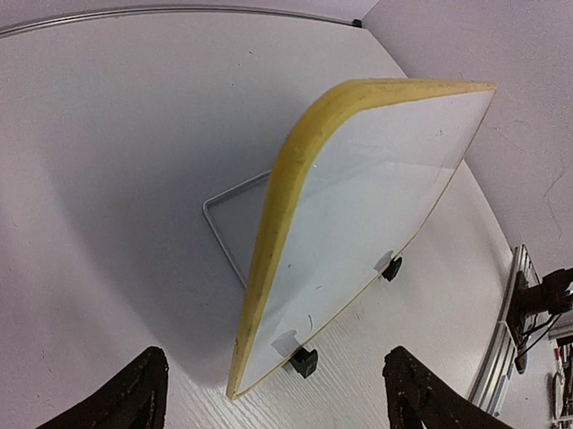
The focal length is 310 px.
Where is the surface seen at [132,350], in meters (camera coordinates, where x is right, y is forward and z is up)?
(-0.105, 0.186, -0.102)

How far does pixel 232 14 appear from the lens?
41.3 centimetres

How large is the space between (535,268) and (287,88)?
0.78 m

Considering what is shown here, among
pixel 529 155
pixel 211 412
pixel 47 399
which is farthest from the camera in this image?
pixel 529 155

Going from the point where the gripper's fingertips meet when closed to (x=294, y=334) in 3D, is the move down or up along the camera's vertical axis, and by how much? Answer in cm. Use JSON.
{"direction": "down", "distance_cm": 2.0}

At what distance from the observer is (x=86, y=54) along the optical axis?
25.8cm

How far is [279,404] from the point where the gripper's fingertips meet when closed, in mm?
169

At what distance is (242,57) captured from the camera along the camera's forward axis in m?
0.38

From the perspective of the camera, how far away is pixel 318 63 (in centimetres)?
46.8

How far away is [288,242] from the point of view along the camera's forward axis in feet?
0.24

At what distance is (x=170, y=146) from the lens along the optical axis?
27.0 cm

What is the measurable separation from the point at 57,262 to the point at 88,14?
328 millimetres

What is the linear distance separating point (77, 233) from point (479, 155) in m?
0.81

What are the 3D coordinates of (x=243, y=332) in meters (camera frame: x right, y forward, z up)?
(-0.012, 0.100, -0.043)

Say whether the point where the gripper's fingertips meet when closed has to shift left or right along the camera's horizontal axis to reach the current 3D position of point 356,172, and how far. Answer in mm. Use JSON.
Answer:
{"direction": "right", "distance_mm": 20}

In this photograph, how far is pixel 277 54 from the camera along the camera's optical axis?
0.42 metres

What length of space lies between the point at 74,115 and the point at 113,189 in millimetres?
87

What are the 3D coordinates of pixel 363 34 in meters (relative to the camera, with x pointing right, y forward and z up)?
(0.213, 0.659, 0.438)

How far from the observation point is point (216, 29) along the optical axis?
1.238 feet

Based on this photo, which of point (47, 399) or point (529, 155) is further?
point (529, 155)

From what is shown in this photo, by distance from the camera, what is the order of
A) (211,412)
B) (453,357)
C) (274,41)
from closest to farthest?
(211,412), (453,357), (274,41)

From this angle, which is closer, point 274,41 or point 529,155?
point 274,41

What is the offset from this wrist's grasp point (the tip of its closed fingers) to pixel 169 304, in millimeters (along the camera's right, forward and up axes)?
(-83, 121, -21)

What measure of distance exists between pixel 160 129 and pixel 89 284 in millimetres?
158

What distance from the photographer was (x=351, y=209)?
0.10 meters

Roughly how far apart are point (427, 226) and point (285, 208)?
0.43 m
